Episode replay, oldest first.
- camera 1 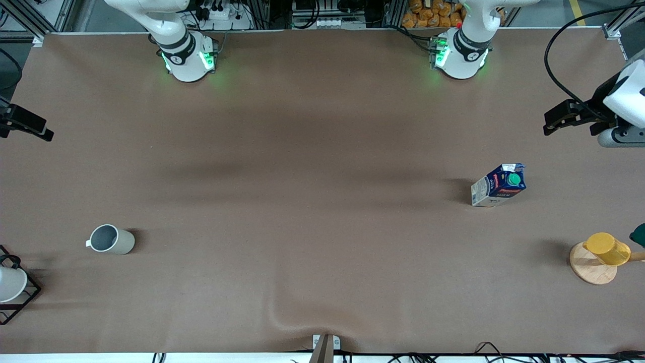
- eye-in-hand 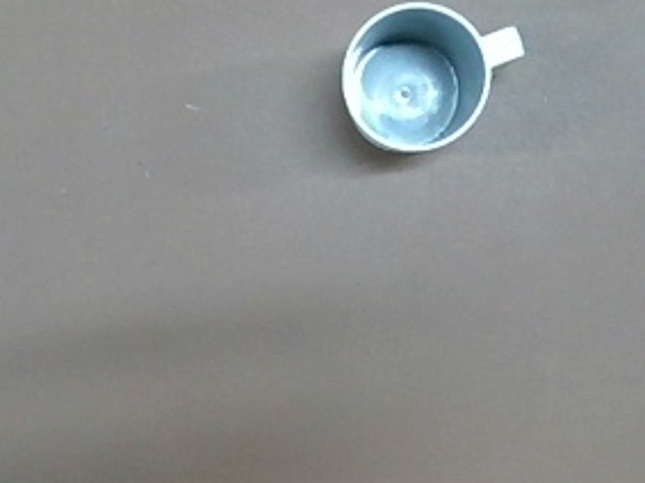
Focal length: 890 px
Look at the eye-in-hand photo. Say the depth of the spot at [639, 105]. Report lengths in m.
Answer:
0.59
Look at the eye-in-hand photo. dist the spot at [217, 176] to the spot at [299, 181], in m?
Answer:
0.06
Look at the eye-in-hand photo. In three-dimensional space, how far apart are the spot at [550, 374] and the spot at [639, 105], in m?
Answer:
0.19
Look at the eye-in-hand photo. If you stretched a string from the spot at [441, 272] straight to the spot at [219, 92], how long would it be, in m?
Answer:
0.19
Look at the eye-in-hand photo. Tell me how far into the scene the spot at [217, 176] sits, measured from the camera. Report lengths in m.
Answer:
0.60
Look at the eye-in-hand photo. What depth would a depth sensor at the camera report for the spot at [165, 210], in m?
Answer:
0.60
